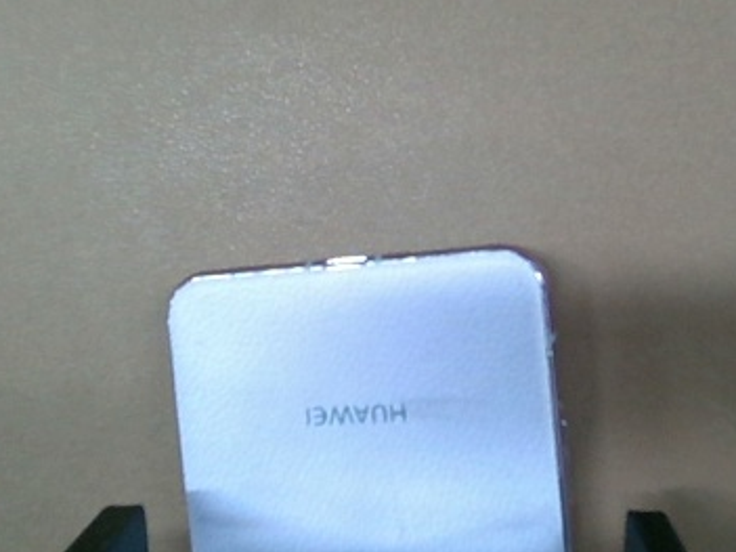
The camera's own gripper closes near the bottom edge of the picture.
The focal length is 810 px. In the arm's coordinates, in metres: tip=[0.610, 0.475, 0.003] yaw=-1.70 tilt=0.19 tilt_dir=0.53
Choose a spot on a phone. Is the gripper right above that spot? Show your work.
Phone: pixel (374, 464)
Spot straight below the gripper: (394, 531)
Offset right in the image: about -0.002 m
Offset up in the image: about 0.016 m
Image right, in the arm's axes = (cos(yaw), sin(yaw)) = (cos(-1.70), sin(-1.70)) = (-0.129, -0.992)
Image up, in the arm's axes = (-sin(yaw), cos(yaw)) = (0.992, -0.129)
Move = offset right * image right + offset up * image up = -0.002 * (-0.129, -0.992) + 0.016 * (0.992, -0.129) = (0.016, 0.000) m
New position = tip + move = (0.610, 0.475) + (0.016, 0.000) = (0.626, 0.475) m
Length of the move = sqrt(0.016^2 + 0.000^2) = 0.016 m
Lined up (within 0.02 m)? 0.016 < 0.02, so yes
